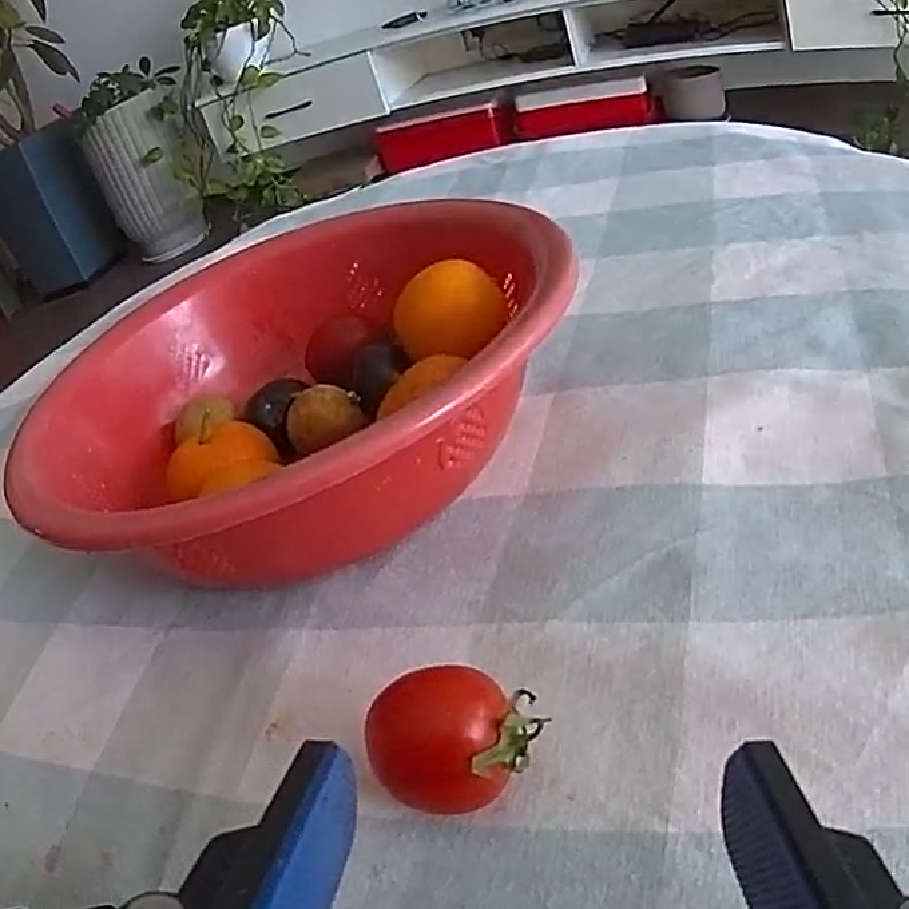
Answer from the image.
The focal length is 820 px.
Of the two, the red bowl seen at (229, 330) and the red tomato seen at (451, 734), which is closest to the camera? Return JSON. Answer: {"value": "red tomato"}
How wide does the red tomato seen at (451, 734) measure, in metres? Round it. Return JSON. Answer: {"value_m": 0.03}
